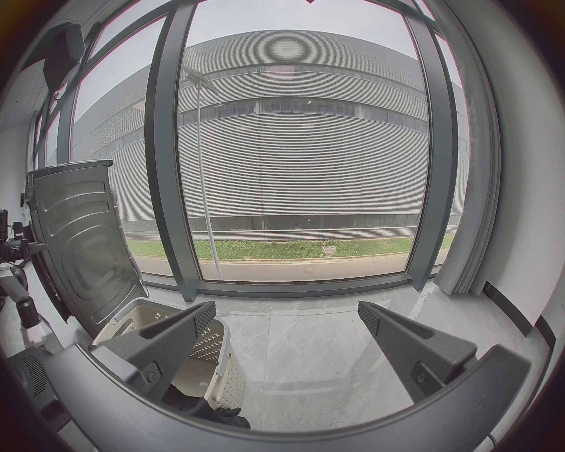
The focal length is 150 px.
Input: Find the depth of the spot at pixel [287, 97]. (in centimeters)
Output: The range from the camera to the spot at pixel [287, 97] is 56.7 cm.
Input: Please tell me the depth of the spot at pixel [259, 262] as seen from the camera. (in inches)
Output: The spot at pixel [259, 262] lies at roughly 33.7 in from the camera.
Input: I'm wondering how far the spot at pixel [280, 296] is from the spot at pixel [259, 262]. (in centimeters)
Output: The actual distance between the spot at pixel [259, 262] and the spot at pixel [280, 296] is close to 23.7 cm.
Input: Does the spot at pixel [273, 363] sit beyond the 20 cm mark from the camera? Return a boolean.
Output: True
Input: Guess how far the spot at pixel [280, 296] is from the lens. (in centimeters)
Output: The camera sees the spot at pixel [280, 296] at a depth of 84.3 cm.
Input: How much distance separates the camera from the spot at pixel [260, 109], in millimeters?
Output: The camera is separated from the spot at pixel [260, 109] by 589 mm.
